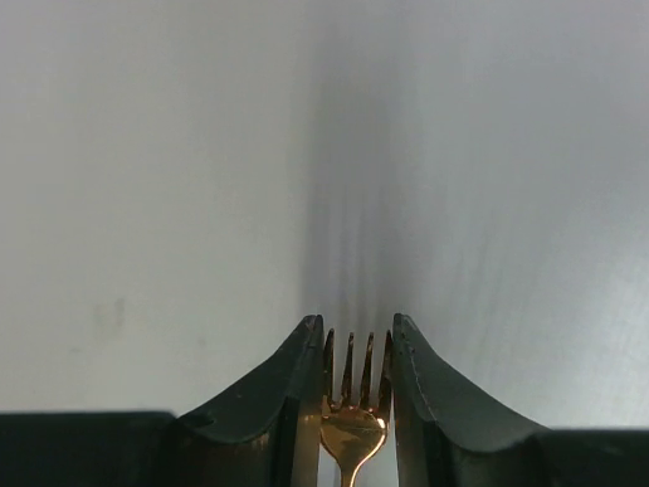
Input: What's the length of the vector from pixel [149, 103] to the gold fork seen at [354, 432]?
a) 12 centimeters
b) 5 centimeters
c) 8 centimeters
d) 18 centimeters
Output: a
Input: Which one is closer to the lens, the gold fork seen at [354, 432] or pixel [149, 103], in this image?
a) pixel [149, 103]
b) the gold fork seen at [354, 432]
Output: b
Input: Find the distance between pixel [133, 166] and the camera.
a) 38 centimeters
b) 16 centimeters
c) 11 centimeters
d) 25 centimeters
Output: b
Input: Length of the straight line joining pixel [133, 166] and pixel [418, 208]?
a) 18 centimeters
b) 9 centimeters
c) 13 centimeters
d) 7 centimeters
Output: b
Input: Give an estimate of the distance between pixel [468, 237] and pixel [215, 166].
a) 4 centimeters
b) 30 centimeters
c) 8 centimeters
d) 16 centimeters
Output: c
Input: Tell me the distance from the camera to pixel [180, 345].
a) 18 centimeters
b) 25 centimeters
Output: a
